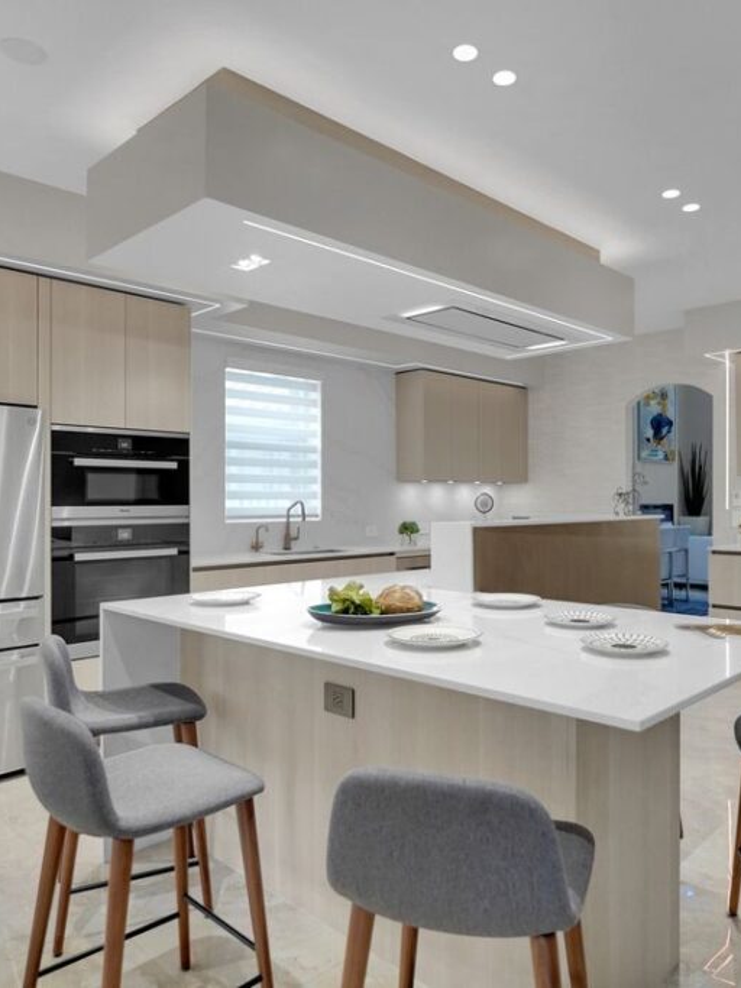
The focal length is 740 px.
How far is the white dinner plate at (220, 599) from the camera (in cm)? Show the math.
Endpoints: (190, 600), (259, 596)
Actual size ≈ 24.8 cm
Size in the image = √((259 − 190)² + (600 − 596)²) = 69 px
Depth = focal length × actual size ÷ size in the image = 740 × 24.8 ÷ 69 = 266.0 cm
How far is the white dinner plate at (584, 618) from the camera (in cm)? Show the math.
Endpoints: (545, 619), (614, 619)
Actual size ≈ 21.0 cm
Size in the image = 614 − 545 = 69 px
Depth = focal length × actual size ÷ size in the image = 740 × 21.0 ÷ 69 = 225.2 cm
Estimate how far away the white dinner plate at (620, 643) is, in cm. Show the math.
Endpoints: (582, 642), (668, 648)
Actual size ≈ 21.1 cm
Size in the image = √((668 − 582)² + (648 − 642)²) = 86 px
Depth = focal length × actual size ÷ size in the image = 740 × 21.1 ÷ 86 = 181.6 cm
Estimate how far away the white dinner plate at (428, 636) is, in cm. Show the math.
Endpoints: (387, 638), (480, 638)
Actual size ≈ 23.8 cm
Size in the image = 480 − 387 = 93 px
Depth = focal length × actual size ÷ size in the image = 740 × 23.8 ÷ 93 = 189.4 cm
